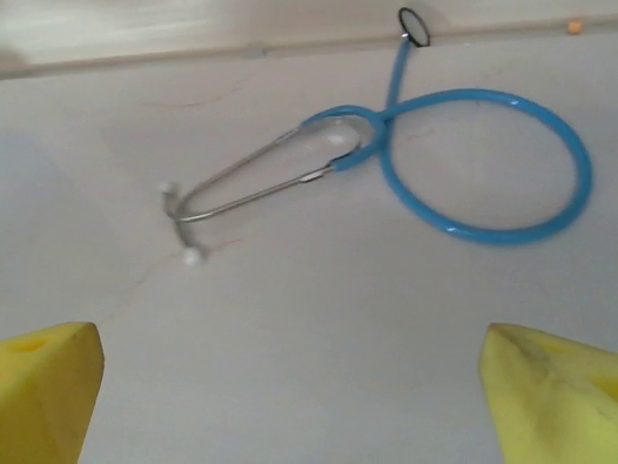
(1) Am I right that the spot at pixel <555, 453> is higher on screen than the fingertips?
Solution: no
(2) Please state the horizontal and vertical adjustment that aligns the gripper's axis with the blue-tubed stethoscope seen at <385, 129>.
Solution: 7.4 cm to the right, then 5.2 cm down
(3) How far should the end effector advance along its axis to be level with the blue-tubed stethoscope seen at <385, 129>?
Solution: 27.0 cm
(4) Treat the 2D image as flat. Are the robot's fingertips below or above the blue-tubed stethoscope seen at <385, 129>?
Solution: below
